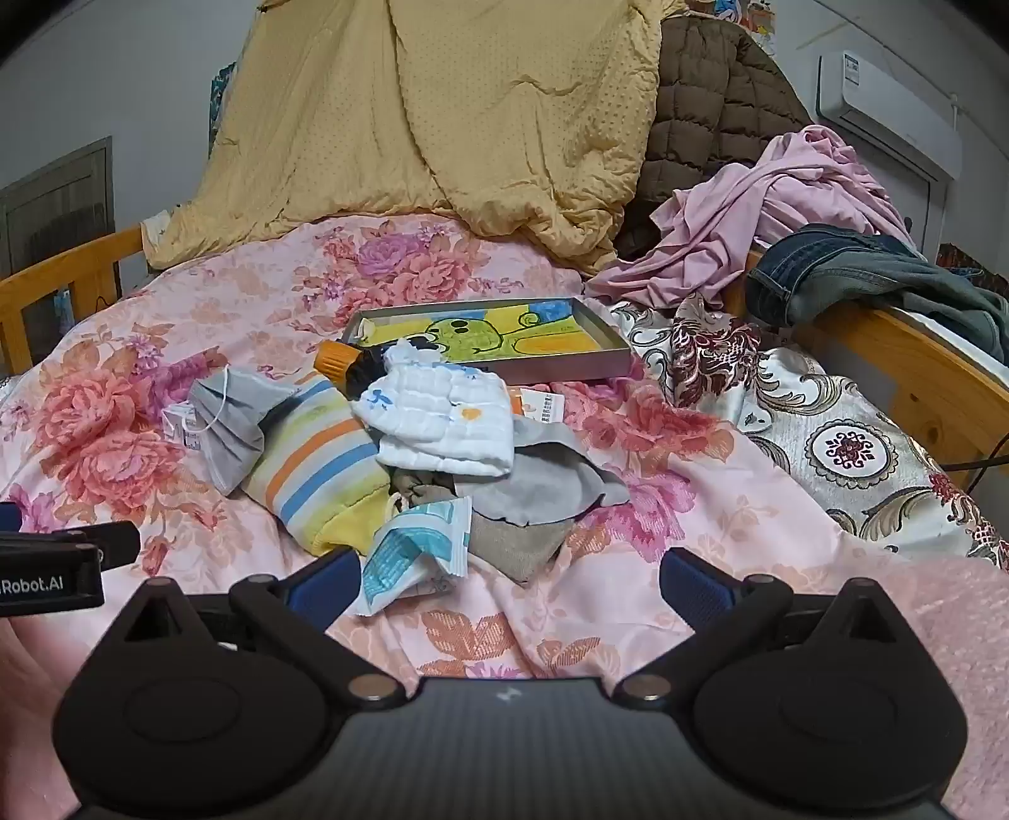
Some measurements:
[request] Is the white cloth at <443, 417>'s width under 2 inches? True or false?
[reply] false
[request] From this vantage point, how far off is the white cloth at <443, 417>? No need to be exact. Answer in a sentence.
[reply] The distance between the lens and the white cloth at <443, 417> is 14 inches.
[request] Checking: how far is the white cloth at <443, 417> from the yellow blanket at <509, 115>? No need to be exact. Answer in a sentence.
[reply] The real-world distance between the white cloth at <443, 417> and the yellow blanket at <509, 115> is approximately 39 inches.
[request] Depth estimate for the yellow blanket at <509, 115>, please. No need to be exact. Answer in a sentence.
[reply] Measured from the camera, the yellow blanket at <509, 115> is 38 inches away.
